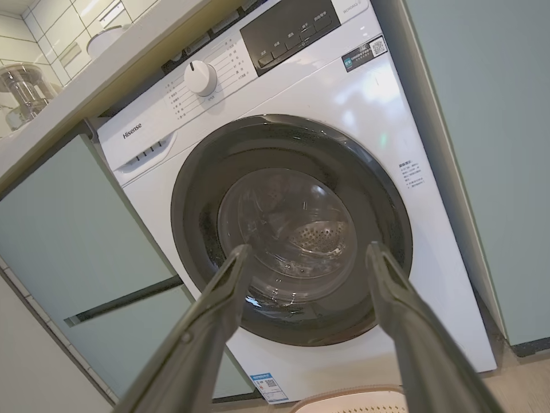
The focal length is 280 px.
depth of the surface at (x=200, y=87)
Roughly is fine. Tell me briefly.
Approximately 50 centimeters.
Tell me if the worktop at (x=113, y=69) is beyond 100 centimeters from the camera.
no
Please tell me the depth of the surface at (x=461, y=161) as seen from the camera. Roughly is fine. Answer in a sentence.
It's 43 centimeters away.
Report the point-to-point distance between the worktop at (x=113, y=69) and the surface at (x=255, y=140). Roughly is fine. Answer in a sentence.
They're about 30 centimeters apart.
